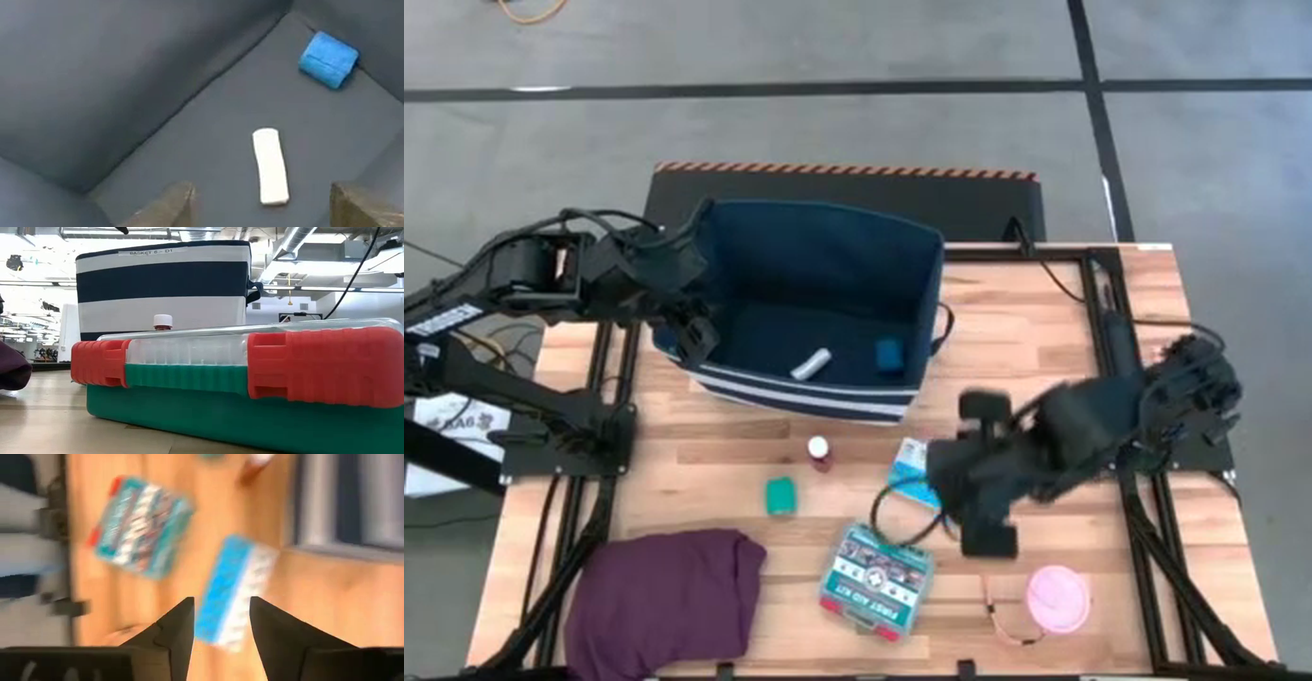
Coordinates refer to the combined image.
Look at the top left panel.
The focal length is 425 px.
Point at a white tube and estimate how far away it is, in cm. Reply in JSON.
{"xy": [270, 164], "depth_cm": 44.5}
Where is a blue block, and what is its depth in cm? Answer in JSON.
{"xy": [328, 57], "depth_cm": 46.8}
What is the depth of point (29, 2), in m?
0.283
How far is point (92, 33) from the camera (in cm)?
33.5
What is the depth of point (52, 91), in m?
0.335
